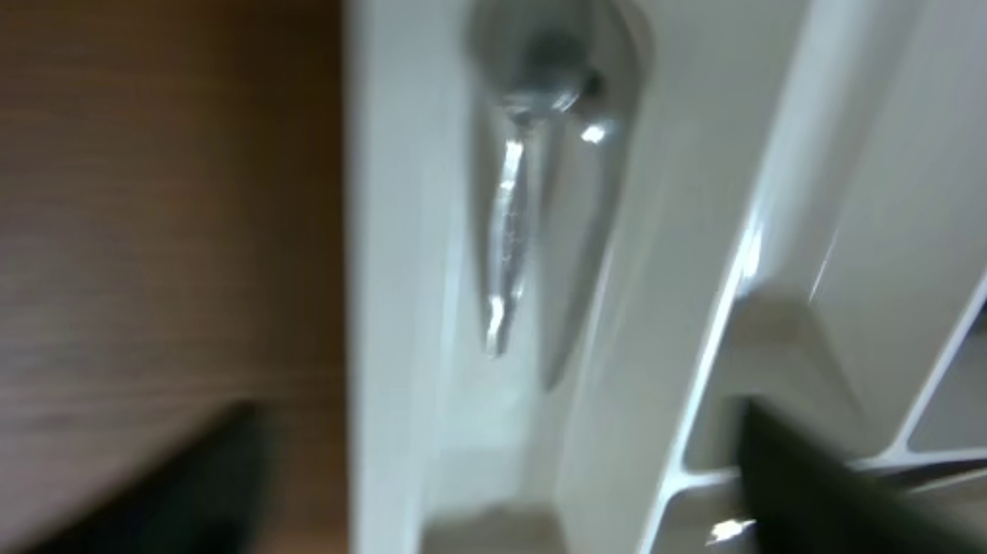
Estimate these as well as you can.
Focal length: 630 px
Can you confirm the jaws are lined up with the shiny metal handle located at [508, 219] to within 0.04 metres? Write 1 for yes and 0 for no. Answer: 1
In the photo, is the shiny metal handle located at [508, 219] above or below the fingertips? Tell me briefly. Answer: In the photo, the shiny metal handle located at [508, 219] is above the fingertips.
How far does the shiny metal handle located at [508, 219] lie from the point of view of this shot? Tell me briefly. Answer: Depth: 0.195 metres.
